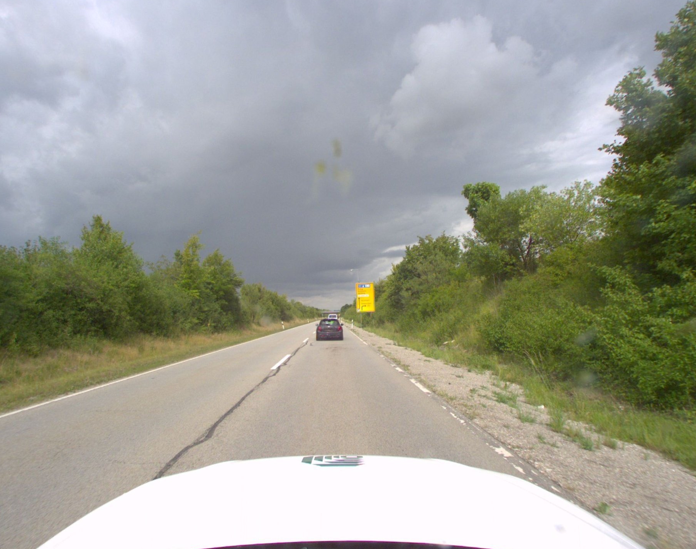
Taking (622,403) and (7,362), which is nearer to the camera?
(622,403)

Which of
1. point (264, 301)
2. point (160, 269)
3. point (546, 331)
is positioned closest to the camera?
point (546, 331)

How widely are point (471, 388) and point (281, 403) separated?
13.3ft

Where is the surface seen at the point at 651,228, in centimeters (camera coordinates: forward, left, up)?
(796, -601, 86)

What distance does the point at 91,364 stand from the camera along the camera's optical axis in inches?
487

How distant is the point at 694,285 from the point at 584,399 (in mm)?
2620

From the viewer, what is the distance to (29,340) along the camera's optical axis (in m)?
11.3

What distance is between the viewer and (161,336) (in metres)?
20.5

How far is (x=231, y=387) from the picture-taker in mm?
7779

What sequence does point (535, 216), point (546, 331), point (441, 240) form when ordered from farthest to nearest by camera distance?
1. point (441, 240)
2. point (535, 216)
3. point (546, 331)

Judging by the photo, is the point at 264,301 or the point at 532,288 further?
the point at 264,301

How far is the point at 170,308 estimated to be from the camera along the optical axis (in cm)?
2441

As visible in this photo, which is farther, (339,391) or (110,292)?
(110,292)

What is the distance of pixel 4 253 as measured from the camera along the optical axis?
15.3 m

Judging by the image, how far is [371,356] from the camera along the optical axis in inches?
543

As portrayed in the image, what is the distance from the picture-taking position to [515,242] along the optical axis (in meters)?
21.8

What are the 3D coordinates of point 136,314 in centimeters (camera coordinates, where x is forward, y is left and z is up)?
(1888, 1110, -209)

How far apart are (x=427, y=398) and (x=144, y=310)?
18.2m

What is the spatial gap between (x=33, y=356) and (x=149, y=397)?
25.3 feet

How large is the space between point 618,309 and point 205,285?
30987 millimetres

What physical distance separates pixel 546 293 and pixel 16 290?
60.4ft

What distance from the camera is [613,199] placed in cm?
873

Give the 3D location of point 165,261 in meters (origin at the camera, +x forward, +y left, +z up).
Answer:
(30.06, 15.03, 1.02)
